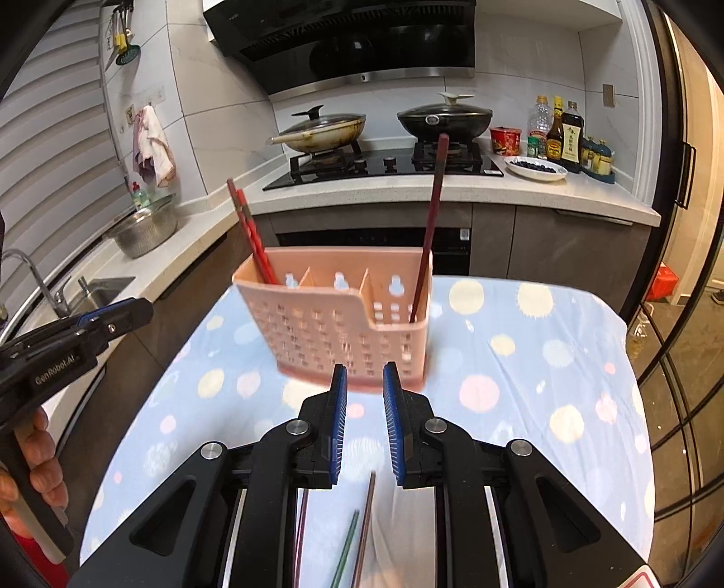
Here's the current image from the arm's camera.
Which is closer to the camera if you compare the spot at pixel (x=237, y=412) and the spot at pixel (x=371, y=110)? the spot at pixel (x=237, y=412)
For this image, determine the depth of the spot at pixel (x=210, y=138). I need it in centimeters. 74.4cm
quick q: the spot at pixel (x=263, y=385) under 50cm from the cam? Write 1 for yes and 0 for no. 1
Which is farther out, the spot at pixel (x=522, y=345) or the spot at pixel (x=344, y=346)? the spot at pixel (x=522, y=345)
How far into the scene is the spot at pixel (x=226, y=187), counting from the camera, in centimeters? 85.8cm
